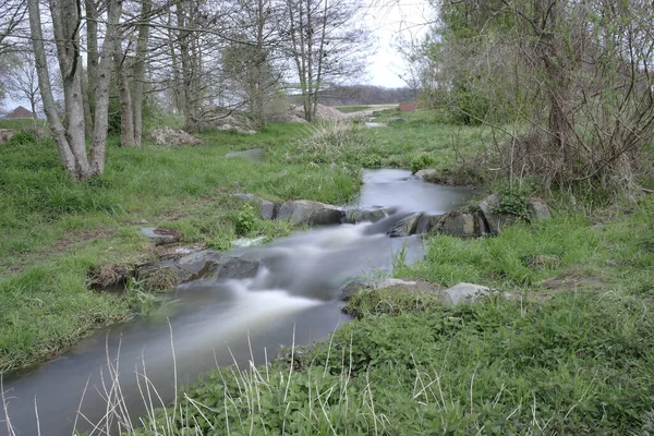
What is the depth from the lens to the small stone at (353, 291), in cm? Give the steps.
Edges: (340, 299), (368, 282)
Real size across the view ≈ 41.1 cm
Apparent size = √((368 − 340)² + (299 − 282)²) = 33 px
Focal length ≈ 490 px
Distance from the camera = focal length × real size / apparent size = 490 × 41.1 / 33 = 610.3 cm
